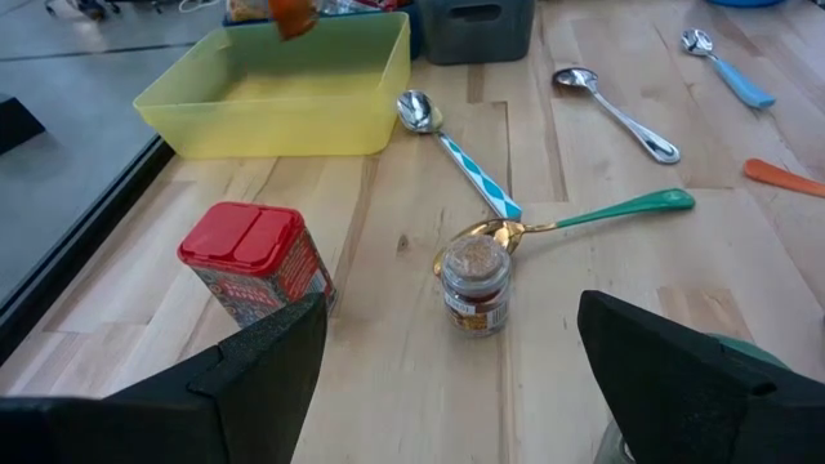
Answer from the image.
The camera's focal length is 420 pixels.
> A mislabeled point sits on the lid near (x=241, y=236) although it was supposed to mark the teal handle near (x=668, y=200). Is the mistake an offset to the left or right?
Left.
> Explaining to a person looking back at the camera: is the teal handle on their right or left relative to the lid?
Left.
